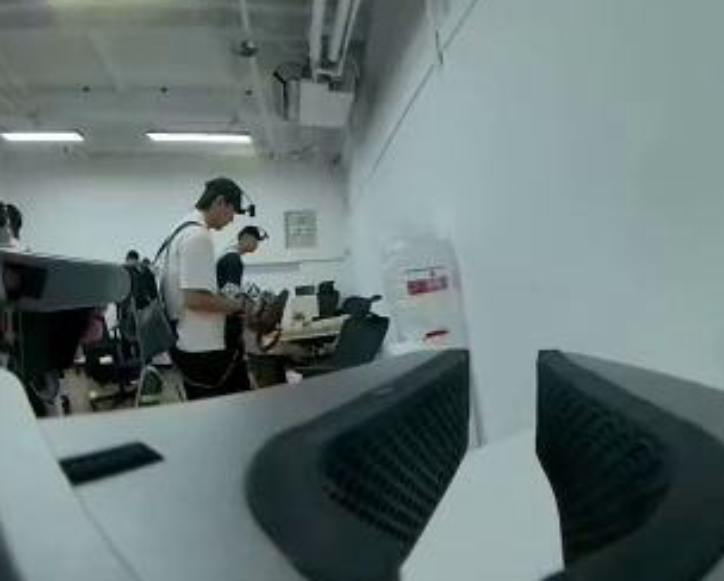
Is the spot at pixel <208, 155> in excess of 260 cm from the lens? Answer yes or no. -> Yes.
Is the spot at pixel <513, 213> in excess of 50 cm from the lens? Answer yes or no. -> Yes.
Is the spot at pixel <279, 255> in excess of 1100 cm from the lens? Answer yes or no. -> No.
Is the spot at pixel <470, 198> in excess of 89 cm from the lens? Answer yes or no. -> Yes.
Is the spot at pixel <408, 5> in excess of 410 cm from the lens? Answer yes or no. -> No.
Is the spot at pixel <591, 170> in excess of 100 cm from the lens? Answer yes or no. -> No.
